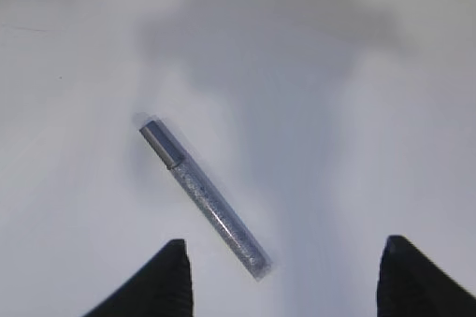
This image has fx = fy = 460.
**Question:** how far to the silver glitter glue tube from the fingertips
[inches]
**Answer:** The gap between the jaw tips and the silver glitter glue tube is about 8 inches.

